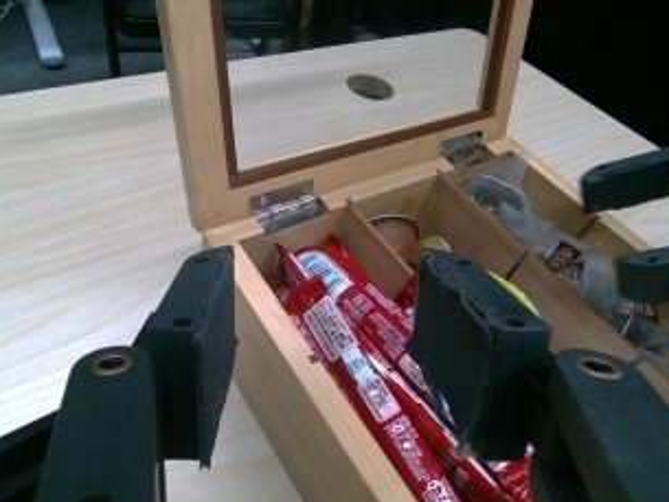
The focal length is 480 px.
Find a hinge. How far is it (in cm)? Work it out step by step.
Position in the image: (286, 207)
Edge pixels: (282, 189), (294, 224)
Span in pixels = sqrt((294 - 282)^2 + (224 - 189)^2) = 37 px
Physical span: about 1.9 cm
Distance from the camera = focal length * physical span / span in pixels = 480 * 1.9 / 37 = 24.6 cm
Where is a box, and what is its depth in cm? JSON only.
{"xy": [389, 169], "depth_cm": 27.3}
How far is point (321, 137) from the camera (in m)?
0.248
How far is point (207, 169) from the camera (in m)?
0.212
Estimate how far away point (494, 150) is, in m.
0.310
